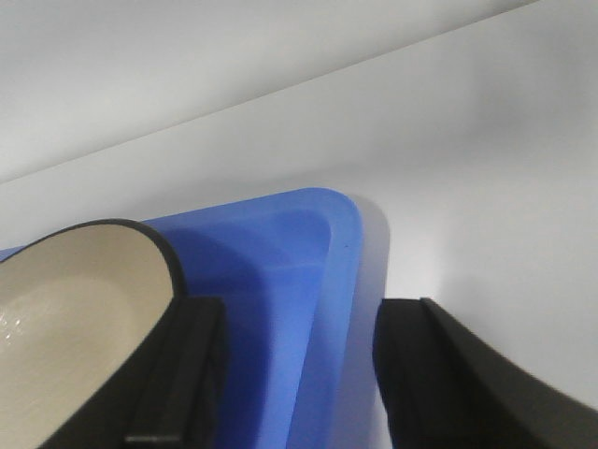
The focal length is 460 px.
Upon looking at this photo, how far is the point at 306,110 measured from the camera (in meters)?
0.361

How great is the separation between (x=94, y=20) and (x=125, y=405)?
0.413 metres

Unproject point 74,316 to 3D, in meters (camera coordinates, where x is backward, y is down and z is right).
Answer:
(-0.273, 0.063, -0.131)

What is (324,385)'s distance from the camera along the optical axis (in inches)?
6.35

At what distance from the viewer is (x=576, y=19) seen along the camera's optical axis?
0.294 metres

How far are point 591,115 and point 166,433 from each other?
253 millimetres

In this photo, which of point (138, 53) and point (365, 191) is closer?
point (365, 191)

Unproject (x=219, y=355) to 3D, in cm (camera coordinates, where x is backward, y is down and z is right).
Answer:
(-9.4, 3.0, -1.6)

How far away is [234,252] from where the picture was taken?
9.75 inches

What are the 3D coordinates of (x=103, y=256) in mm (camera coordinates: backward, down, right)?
(-274, 28, -115)

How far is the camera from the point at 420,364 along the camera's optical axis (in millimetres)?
86

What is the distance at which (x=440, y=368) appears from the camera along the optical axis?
0.085 m

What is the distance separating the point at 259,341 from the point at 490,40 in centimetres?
25.2

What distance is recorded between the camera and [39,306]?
0.921ft

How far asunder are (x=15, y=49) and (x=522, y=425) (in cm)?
50.7

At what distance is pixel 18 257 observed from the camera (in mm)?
285

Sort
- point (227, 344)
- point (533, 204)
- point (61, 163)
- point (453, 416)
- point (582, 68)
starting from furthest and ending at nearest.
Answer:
point (61, 163)
point (582, 68)
point (533, 204)
point (227, 344)
point (453, 416)

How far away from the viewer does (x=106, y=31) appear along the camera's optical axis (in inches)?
16.27

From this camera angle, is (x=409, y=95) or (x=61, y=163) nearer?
(x=409, y=95)

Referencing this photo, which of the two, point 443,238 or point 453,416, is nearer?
point 453,416

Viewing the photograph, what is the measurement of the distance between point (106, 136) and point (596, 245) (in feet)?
1.536

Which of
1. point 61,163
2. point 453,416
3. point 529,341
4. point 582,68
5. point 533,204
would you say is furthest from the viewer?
point 61,163

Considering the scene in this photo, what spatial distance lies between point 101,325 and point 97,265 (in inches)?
1.49
